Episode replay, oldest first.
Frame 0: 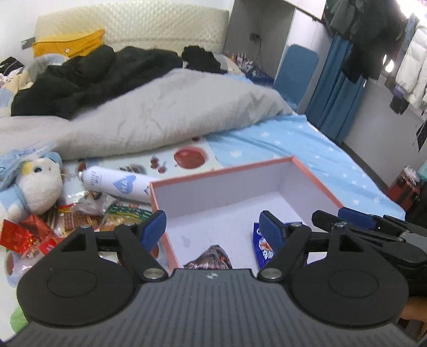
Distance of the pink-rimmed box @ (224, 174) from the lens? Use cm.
I'd estimate 37.2 cm.
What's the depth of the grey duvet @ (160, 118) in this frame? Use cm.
The grey duvet @ (160, 118) sits about 54.1 cm away.
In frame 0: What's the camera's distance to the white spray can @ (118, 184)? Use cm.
37.2 cm from the camera.
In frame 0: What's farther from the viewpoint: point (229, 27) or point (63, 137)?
Point (229, 27).
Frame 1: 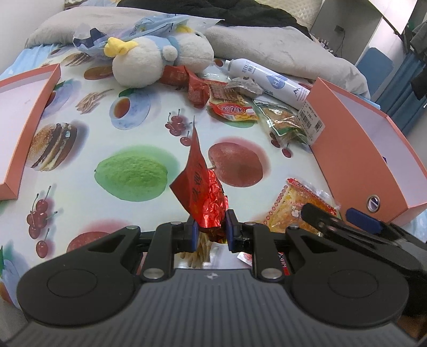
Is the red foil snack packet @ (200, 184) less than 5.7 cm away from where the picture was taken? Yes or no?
No.
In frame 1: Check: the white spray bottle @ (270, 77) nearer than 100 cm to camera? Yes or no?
Yes.
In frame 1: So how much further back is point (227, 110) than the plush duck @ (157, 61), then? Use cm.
Roughly 6.8 cm.
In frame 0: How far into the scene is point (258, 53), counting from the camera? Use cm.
Estimated at 179.8 cm.
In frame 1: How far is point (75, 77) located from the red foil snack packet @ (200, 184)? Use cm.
Looks like 39.5 cm.
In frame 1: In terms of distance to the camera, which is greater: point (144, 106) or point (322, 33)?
It would be point (322, 33).
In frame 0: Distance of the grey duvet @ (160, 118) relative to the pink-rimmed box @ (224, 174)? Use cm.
It's about 28.4 cm.
